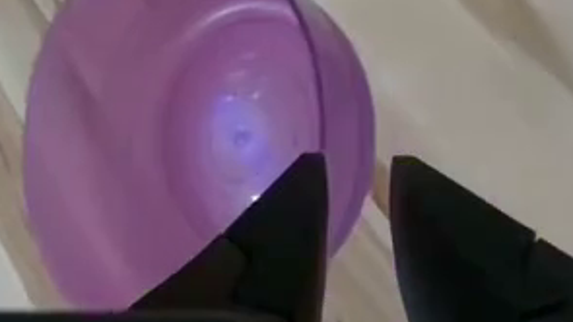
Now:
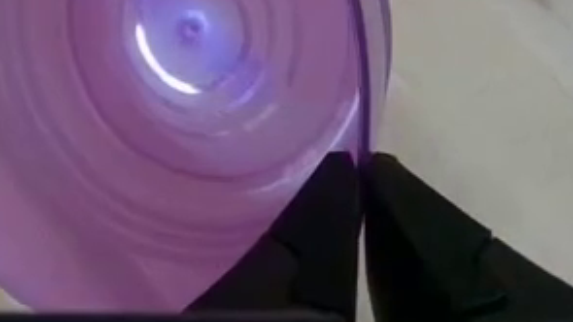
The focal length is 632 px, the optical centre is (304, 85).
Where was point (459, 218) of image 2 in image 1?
on the gripper
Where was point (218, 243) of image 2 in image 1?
hidden
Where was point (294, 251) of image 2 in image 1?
on the gripper
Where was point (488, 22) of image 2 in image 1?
[533, 110]
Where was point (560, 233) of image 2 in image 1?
out of view
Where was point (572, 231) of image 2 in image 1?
out of view
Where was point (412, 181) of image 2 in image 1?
on the gripper
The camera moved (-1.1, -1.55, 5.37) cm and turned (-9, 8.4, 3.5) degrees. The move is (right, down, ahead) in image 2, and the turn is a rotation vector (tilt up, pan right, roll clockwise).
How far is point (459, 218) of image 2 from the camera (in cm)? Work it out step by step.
In image 1: it moves with the camera, so can't triangulate
Depth ≈ 8.0 cm
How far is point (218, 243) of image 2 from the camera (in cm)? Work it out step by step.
In image 1: hidden, so can't triangulate
Depth ≈ 15.0 cm
